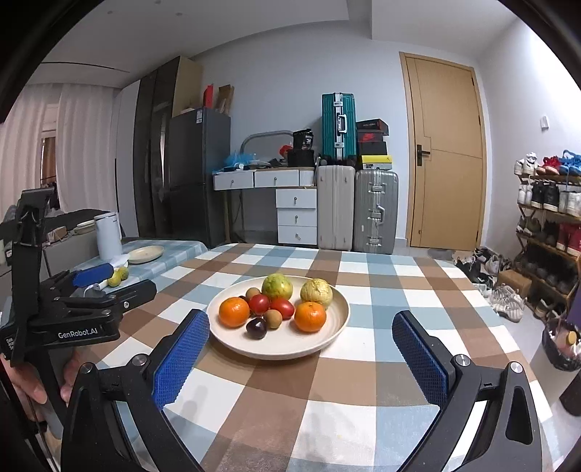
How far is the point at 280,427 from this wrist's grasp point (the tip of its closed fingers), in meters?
0.123

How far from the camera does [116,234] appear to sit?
2.844 ft

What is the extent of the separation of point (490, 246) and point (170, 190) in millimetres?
3831

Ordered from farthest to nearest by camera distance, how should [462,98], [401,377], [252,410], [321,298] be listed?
[462,98], [321,298], [401,377], [252,410]

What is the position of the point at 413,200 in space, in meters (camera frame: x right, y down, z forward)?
(1.225, -0.561, 2.187)

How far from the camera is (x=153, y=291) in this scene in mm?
164

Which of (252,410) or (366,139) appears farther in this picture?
(366,139)

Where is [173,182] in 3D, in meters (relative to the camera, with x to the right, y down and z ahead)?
(-1.468, -0.796, 2.173)

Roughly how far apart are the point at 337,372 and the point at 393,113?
256.0 cm

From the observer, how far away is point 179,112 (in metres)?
2.043

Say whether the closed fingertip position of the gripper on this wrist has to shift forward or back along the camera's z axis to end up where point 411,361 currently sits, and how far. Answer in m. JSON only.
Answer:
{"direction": "back", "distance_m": 0.046}

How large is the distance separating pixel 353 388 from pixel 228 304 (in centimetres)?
18.8

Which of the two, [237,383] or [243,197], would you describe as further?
[243,197]

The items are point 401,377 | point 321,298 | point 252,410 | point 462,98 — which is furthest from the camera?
point 462,98

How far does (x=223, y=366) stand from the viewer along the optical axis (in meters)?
0.223

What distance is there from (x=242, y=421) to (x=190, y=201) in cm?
240.2

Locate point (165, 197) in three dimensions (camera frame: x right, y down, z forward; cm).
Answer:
(-168.5, -67.3, 235.0)

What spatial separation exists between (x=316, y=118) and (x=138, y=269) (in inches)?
88.12

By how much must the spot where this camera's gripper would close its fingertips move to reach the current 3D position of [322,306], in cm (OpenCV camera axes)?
(2.8, 3.7, 16.3)

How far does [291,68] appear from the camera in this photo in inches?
78.09

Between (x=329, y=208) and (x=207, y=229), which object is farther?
(x=207, y=229)

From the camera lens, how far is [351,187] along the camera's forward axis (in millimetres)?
1762

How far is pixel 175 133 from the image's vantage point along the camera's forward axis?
1979 millimetres

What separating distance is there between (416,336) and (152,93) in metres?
3.556

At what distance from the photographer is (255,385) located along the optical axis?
0.655ft

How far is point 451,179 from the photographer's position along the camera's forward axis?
2.005 m

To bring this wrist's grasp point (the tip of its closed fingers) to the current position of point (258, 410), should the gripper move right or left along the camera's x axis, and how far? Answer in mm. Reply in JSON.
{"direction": "left", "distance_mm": 41}
